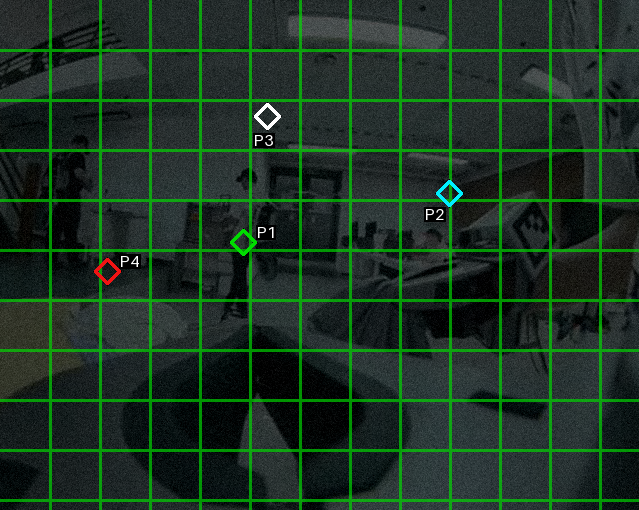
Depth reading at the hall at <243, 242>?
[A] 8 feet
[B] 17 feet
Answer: [A]
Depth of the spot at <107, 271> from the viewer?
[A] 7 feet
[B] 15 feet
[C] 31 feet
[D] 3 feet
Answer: [A]
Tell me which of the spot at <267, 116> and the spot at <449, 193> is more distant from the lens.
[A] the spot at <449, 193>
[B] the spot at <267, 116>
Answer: [A]
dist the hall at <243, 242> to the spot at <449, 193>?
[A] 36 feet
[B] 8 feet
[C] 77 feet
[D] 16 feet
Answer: [D]
